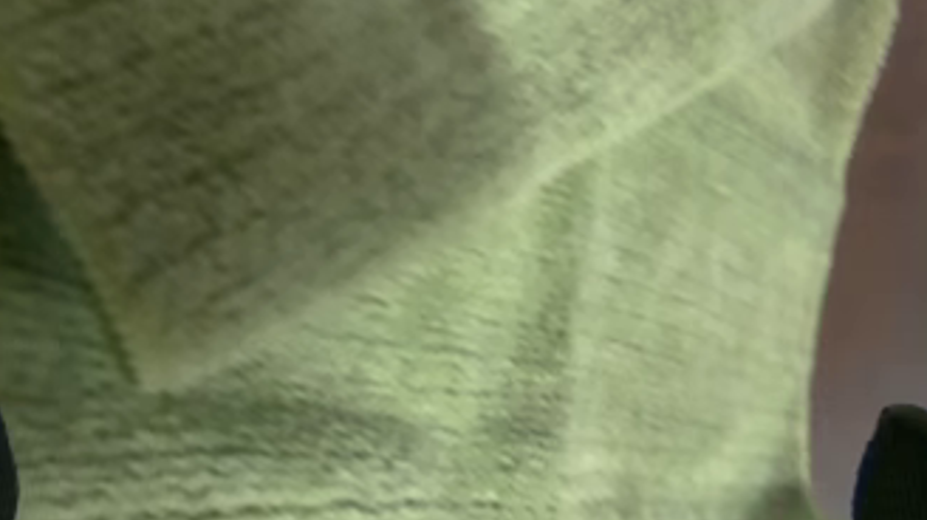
fingertips → the cloth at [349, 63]	6.0 cm
